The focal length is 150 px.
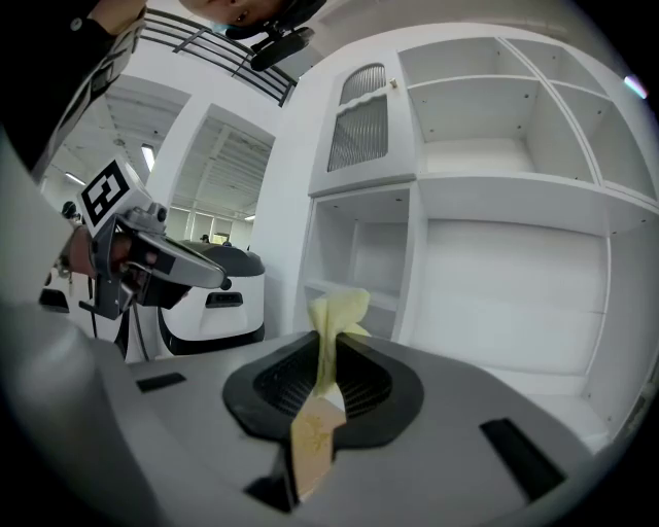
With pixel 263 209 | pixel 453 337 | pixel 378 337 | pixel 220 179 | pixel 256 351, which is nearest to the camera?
pixel 256 351

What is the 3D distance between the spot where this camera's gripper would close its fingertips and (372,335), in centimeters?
52.0

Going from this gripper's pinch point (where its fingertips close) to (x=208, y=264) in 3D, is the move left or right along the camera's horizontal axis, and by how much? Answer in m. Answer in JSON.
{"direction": "left", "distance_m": 0.126}

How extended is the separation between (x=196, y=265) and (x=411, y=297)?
35.4 cm

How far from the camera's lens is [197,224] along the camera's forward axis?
4480mm

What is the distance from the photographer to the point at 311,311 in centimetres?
10.9

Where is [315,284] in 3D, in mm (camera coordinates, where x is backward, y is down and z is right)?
(-412, 69, -34)

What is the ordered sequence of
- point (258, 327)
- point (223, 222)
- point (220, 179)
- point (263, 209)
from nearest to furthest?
point (258, 327), point (263, 209), point (220, 179), point (223, 222)

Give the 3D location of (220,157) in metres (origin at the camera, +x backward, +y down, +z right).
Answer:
(-2.086, -1.755, -1.857)

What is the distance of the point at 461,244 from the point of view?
0.385 meters

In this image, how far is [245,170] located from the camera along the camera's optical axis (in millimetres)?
2541

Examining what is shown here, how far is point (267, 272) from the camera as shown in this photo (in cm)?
112.7

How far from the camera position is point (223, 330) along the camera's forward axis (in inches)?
23.24

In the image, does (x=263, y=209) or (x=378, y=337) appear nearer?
(x=378, y=337)

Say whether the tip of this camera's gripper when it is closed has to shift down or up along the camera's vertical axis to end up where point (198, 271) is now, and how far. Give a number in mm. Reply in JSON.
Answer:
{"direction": "up", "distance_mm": 40}

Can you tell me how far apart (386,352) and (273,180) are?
1507 mm

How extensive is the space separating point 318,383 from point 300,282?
0.352 metres

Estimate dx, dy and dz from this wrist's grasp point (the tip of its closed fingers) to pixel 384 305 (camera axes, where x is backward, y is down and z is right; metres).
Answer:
(-0.182, 0.038, 0.118)

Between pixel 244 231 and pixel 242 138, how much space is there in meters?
4.029

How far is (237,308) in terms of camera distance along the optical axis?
0.655 meters

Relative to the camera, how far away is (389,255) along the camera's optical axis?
536 mm

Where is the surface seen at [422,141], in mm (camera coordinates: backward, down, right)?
(-374, -372, 299)

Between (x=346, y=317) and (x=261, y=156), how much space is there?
289.2cm

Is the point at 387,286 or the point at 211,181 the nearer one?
the point at 387,286

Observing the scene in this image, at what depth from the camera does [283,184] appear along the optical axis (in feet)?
3.680

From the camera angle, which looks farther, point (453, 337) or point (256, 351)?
point (453, 337)

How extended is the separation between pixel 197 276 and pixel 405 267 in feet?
1.014
